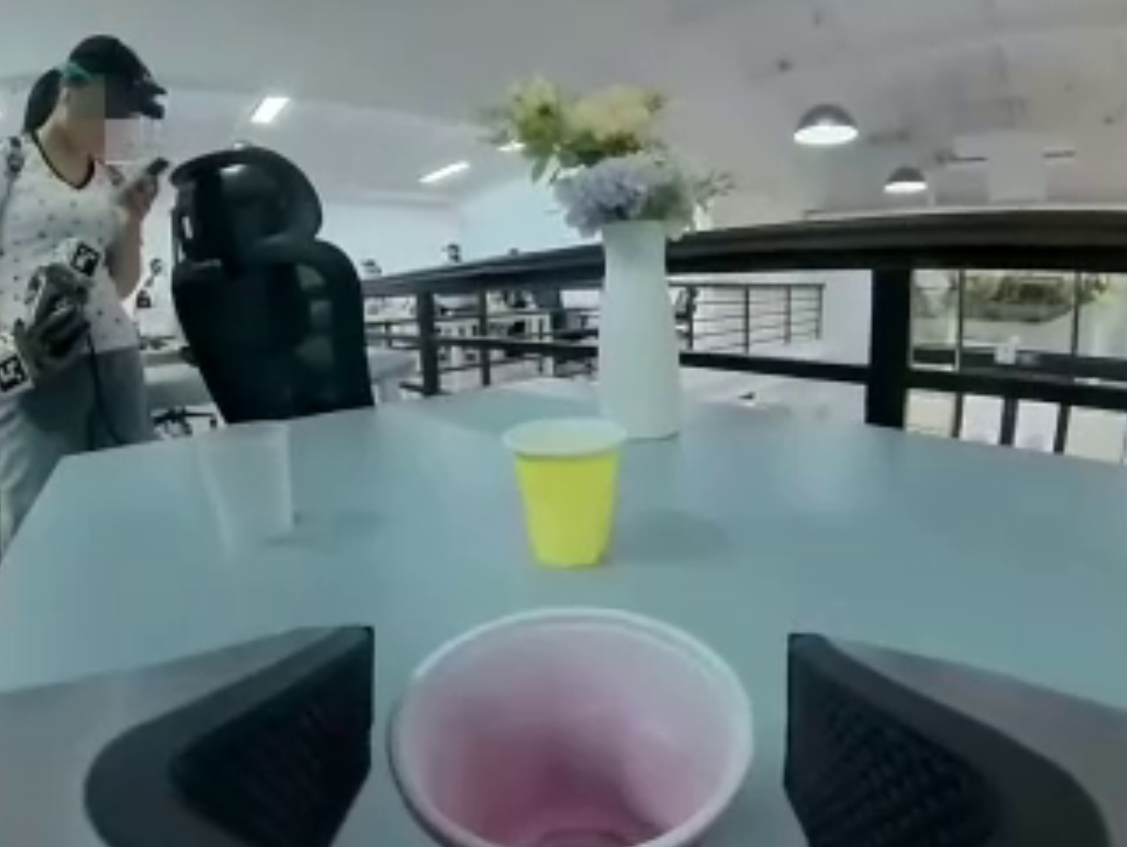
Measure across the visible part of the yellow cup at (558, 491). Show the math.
Real size ≈ 5.7 cm
Endpoints: (519, 491), (617, 491)
Size in pixels = 617 − 519 = 98 px
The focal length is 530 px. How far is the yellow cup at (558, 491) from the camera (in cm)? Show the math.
Depth = focal length × real size / size in pixels = 530 × 5.7 / 98 = 30.8 cm
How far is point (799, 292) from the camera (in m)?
6.363
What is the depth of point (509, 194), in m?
5.029
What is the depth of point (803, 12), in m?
3.672
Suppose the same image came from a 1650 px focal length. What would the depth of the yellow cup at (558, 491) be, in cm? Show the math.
Depth = focal length × real size / size in pixels = 1650 × 5.7 / 98 = 96.0 cm
